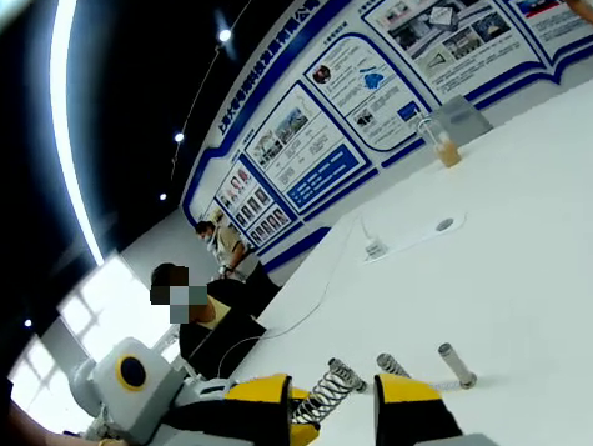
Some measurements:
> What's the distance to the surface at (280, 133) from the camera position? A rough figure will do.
Close to 270cm.
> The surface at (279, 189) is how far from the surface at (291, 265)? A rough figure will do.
My estimate is 130cm.
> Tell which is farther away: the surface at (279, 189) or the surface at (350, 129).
Looks like the surface at (279, 189).
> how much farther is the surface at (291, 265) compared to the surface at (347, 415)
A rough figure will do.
Estimated 370cm.
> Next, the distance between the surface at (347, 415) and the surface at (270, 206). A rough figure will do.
~324cm
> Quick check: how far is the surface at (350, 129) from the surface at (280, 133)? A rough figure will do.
About 80cm apart.
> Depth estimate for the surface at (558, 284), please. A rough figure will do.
Maybe 15cm.
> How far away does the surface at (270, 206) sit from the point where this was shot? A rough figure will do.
342cm, roughly.
